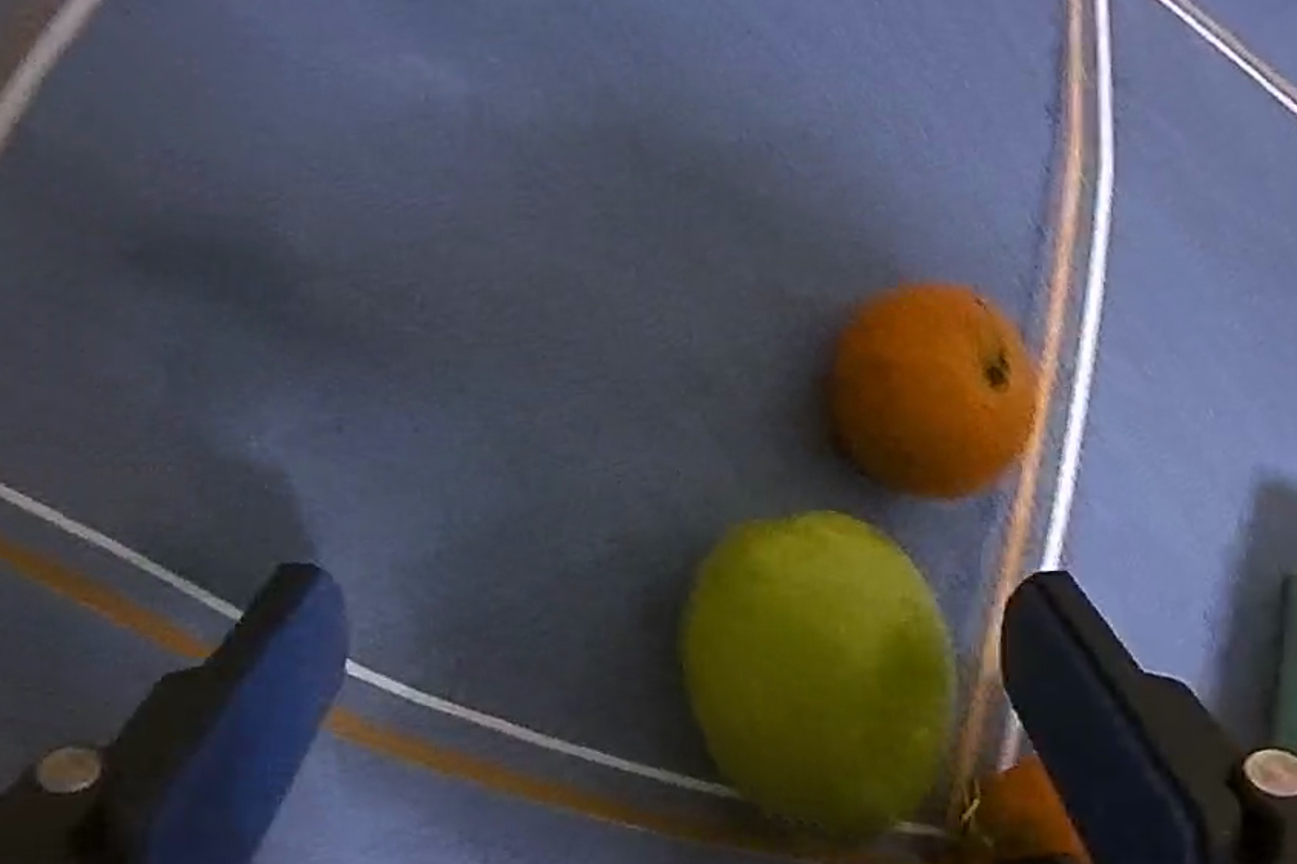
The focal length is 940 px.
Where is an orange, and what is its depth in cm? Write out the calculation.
Pixel: (929, 372)
Endpoints: (933, 283), (933, 496)
Apparent size = 496 − 283 = 213 px
Actual size ≈ 3.4 cm
Depth = focal length × actual size / apparent size = 940 × 3.4 / 213 = 15.0 cm
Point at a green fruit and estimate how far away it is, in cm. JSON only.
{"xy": [809, 642], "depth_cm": 11.8}
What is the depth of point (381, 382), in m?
0.133
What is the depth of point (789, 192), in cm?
16.7
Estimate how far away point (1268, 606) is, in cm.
18.7
